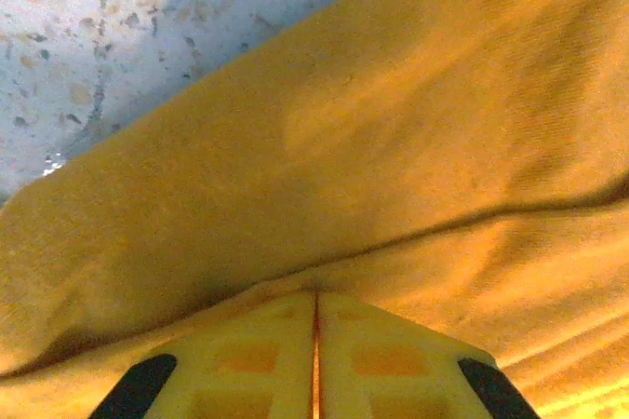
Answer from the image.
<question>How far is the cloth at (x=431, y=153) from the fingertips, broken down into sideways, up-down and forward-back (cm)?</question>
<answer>2.3 cm right, 3.5 cm up, 1.0 cm forward.</answer>
